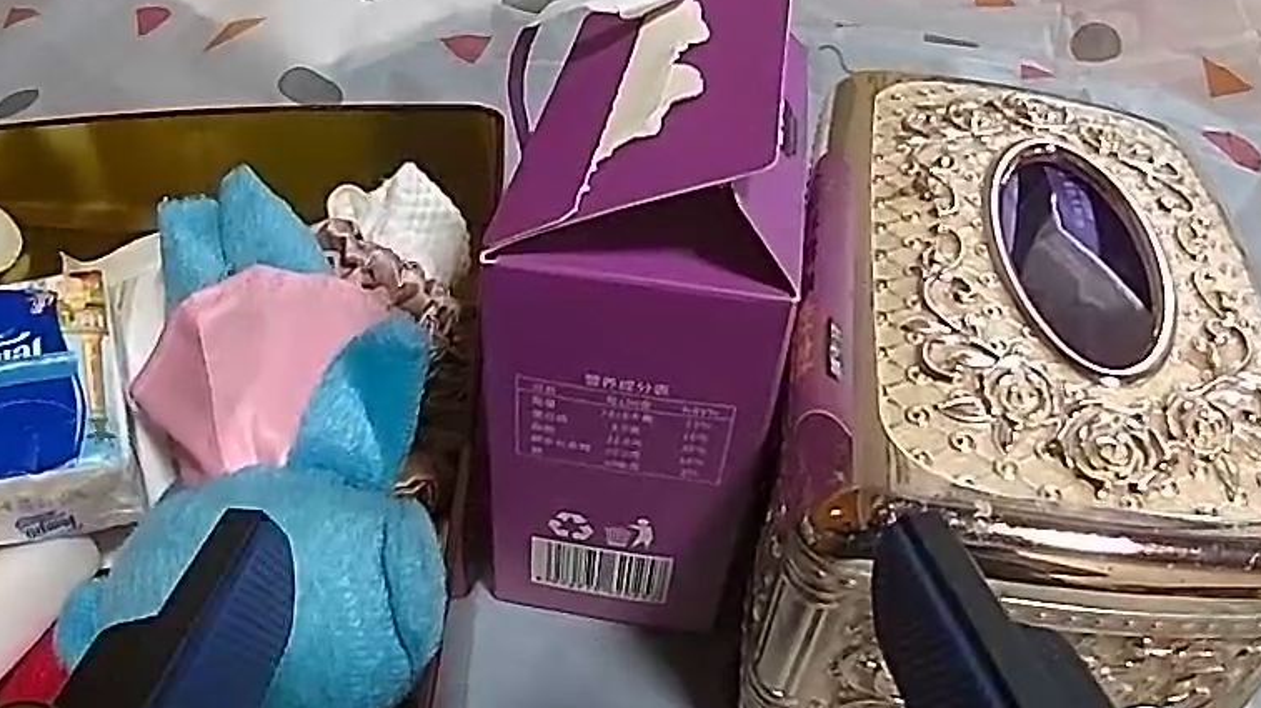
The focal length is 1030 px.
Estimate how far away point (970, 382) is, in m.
0.183
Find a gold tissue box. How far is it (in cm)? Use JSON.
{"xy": [1033, 342], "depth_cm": 19.0}
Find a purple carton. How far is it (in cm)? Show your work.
Position in the image: (635, 289)
Opposite edges: (481, 263), (794, 308)
Apparent size = √((794 - 481)² + (308 - 263)²) = 316 px
True size ≈ 5.8 cm
Distance from the camera = focal length × true size / apparent size = 1030 × 5.8 / 316 = 18.9 cm
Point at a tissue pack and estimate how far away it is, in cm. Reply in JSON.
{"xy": [24, 417], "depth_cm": 21.8}
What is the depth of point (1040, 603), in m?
0.162
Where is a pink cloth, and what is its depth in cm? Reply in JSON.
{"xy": [237, 363], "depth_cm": 22.2}
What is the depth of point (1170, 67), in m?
0.498
